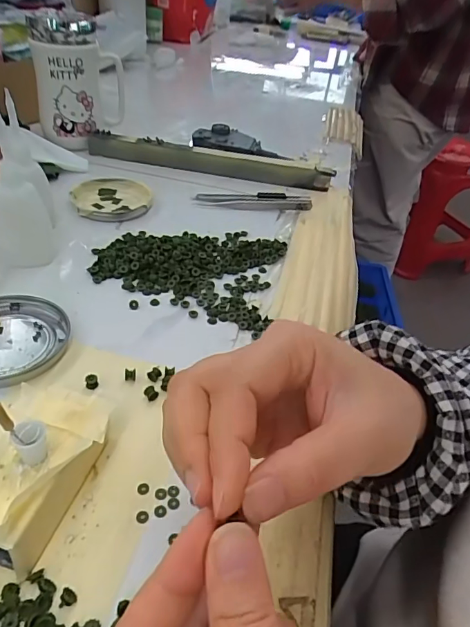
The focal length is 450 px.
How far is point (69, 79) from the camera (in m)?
0.513
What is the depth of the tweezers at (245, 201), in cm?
50.1
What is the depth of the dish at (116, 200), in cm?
47.2
